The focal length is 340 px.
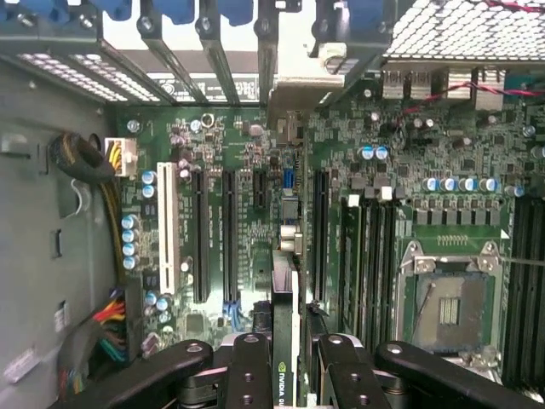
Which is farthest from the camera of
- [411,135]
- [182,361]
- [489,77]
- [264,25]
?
[411,135]

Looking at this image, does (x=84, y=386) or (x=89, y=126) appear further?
(x=89, y=126)

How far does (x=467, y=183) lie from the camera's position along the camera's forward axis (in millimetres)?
223

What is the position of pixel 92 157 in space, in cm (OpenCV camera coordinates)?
(-9.8, -2.8, 18.3)

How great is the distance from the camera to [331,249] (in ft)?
0.766

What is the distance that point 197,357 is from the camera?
0.305 ft

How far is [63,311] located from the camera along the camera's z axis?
17.6 cm

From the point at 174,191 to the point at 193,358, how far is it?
145 millimetres

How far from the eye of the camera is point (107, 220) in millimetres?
223

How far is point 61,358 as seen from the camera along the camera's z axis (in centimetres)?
16.9

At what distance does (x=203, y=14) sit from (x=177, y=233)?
14.8cm

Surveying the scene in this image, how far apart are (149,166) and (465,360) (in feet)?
0.861

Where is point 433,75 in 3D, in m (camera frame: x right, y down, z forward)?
(0.101, -0.084, 0.209)

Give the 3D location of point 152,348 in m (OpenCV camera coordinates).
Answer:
(-0.083, 0.099, 0.234)

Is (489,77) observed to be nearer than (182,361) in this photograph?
No

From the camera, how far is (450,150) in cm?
23.0

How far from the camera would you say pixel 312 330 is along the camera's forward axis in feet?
0.400

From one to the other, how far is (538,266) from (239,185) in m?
0.221

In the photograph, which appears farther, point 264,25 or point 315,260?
point 315,260

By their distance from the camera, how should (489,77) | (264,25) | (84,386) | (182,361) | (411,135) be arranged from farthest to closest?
(411,135) → (489,77) → (84,386) → (264,25) → (182,361)

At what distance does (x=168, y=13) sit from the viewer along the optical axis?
107 millimetres
